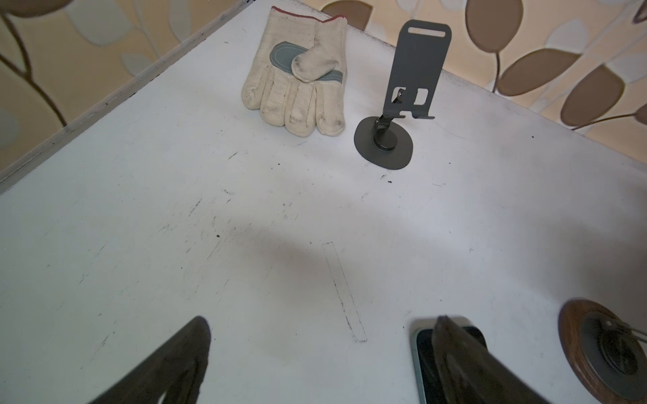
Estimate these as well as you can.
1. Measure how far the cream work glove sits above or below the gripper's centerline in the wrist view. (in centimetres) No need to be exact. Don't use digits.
Nine centimetres up
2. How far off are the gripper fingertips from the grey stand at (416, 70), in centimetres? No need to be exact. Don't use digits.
Twenty-five centimetres
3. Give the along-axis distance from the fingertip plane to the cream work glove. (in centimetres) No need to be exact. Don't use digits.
Twenty-nine centimetres
